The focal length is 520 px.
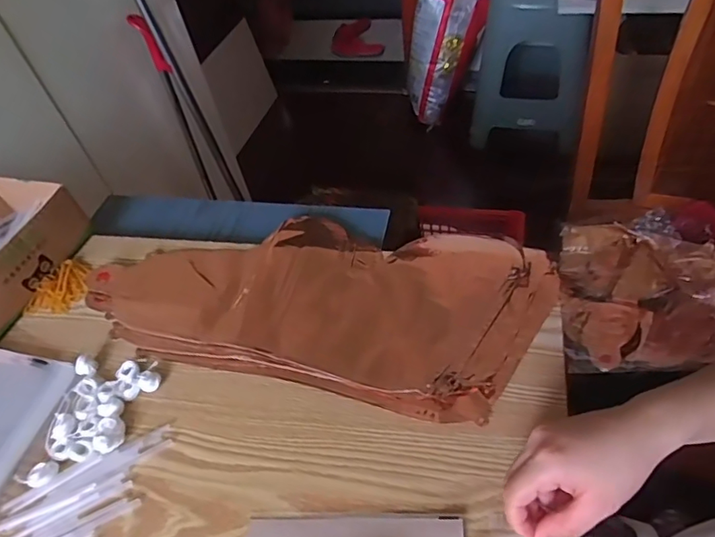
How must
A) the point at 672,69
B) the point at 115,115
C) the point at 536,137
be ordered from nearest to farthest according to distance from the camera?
the point at 672,69 → the point at 115,115 → the point at 536,137

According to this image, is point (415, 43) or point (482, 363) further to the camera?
point (415, 43)

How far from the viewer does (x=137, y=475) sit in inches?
17.42

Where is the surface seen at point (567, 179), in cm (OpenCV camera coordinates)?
(85.6, -36.2, 207.8)

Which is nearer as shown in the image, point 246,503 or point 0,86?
point 246,503

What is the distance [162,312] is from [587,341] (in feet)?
2.133

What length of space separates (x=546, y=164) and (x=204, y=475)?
193.7 cm

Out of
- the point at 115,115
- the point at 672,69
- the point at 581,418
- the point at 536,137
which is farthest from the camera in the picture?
the point at 536,137

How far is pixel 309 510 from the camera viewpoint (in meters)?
0.402

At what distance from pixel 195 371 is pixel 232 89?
200.9 centimetres

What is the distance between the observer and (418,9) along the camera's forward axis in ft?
6.312

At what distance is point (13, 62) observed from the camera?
2.813 feet

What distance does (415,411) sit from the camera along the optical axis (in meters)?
0.444

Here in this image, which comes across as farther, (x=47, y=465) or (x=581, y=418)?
(x=47, y=465)

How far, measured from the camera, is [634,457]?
33.1cm

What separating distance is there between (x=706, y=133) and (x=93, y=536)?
1.075 meters

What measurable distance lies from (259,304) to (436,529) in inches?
10.86

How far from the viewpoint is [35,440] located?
1.554 feet

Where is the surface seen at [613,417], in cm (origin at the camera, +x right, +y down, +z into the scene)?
(17.6, 10.2, 34.5)

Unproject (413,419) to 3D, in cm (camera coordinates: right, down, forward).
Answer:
(4.8, 13.0, 43.9)

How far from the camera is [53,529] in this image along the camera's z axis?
417 millimetres

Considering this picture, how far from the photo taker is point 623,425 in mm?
338

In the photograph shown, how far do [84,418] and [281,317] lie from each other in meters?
0.197
